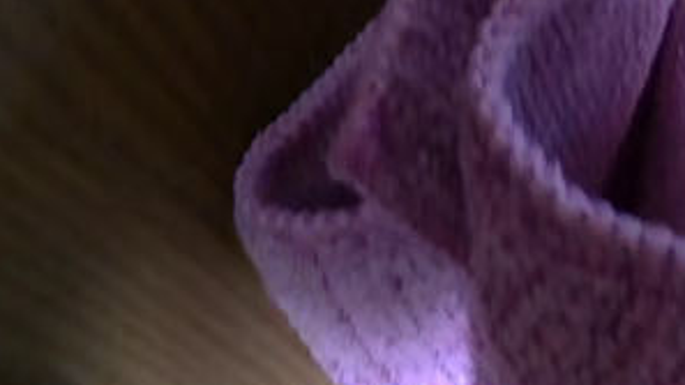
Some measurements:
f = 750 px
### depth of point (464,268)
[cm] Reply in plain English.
Point (464,268) lies at roughly 8.3 cm from the camera.

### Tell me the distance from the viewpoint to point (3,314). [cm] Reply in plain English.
The range from the camera to point (3,314) is 9.1 cm.

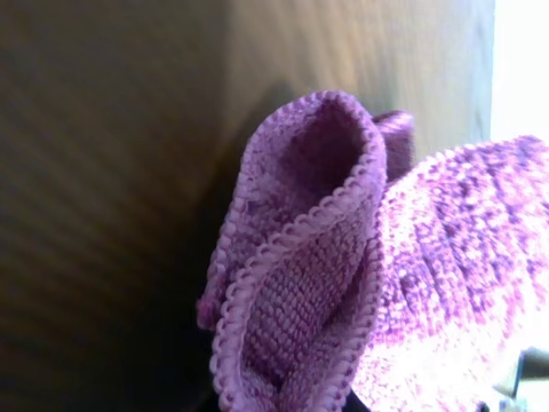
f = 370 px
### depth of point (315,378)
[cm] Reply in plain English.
Point (315,378) lies at roughly 6.5 cm from the camera.

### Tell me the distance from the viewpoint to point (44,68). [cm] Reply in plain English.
The range from the camera to point (44,68) is 5.1 cm.

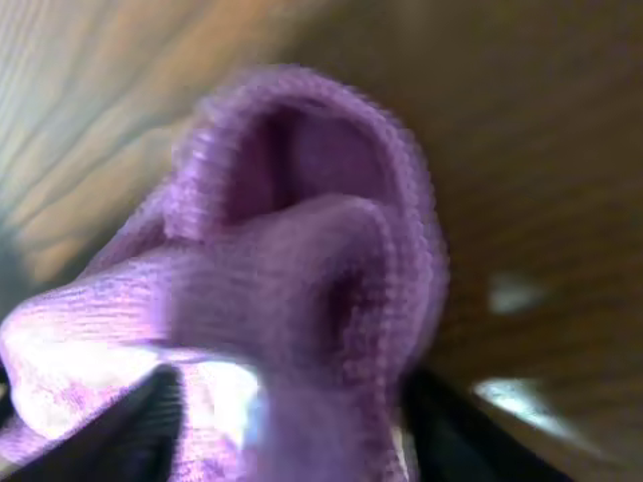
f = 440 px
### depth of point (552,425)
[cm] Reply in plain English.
Point (552,425) lies at roughly 8.1 cm from the camera.

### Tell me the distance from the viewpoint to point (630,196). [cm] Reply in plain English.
The range from the camera to point (630,196) is 6.7 cm.

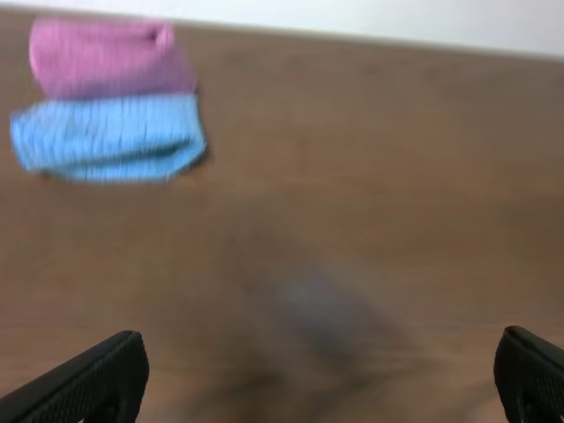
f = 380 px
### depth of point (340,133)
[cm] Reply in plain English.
Point (340,133) lies at roughly 47.5 cm from the camera.

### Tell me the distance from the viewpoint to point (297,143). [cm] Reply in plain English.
The range from the camera to point (297,143) is 45.5 cm.

